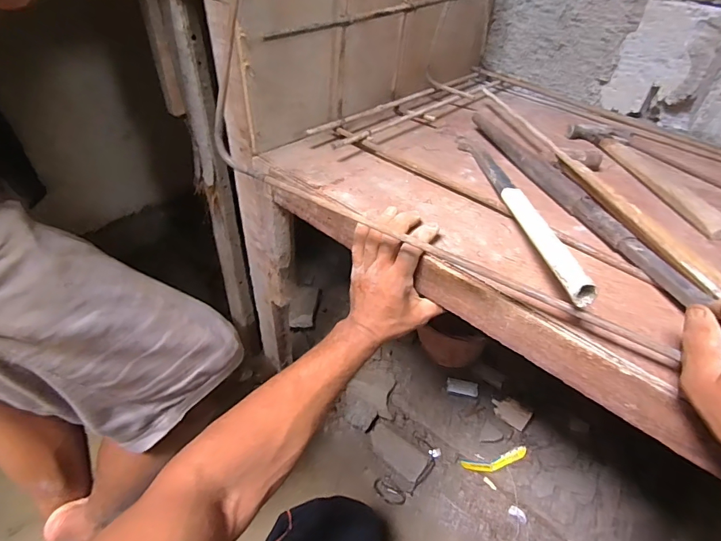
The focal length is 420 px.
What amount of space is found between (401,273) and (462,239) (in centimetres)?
8.2

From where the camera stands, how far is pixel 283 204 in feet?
2.10

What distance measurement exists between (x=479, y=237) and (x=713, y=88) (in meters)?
0.62

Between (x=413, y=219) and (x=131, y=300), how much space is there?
0.985 ft

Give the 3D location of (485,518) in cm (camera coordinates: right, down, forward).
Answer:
(26.0, 50.9, 85.8)

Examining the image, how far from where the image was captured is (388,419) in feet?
3.30

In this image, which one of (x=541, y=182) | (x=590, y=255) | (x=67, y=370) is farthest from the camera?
(x=541, y=182)

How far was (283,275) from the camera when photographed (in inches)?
30.55

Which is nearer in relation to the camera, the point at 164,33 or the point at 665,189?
the point at 665,189

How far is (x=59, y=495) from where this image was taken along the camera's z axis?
0.68 m

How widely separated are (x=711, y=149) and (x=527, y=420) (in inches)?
24.77

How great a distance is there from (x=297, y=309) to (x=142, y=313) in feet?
2.57

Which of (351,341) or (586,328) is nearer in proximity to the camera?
(586,328)

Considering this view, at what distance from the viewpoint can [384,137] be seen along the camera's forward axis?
69.6 cm

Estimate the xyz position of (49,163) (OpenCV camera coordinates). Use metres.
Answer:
(-0.864, -0.298, 1.219)

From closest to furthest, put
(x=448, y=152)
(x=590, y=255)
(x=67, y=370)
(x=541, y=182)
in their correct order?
(x=67, y=370)
(x=590, y=255)
(x=541, y=182)
(x=448, y=152)

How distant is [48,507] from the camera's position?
2.212 ft

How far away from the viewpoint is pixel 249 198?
691mm

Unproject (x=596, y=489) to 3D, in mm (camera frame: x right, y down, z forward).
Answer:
(481, 444, 836)

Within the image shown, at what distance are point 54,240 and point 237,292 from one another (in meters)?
0.64

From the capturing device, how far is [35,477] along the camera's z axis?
2.132ft

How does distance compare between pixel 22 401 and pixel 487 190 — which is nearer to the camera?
pixel 22 401

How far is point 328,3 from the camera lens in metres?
0.60
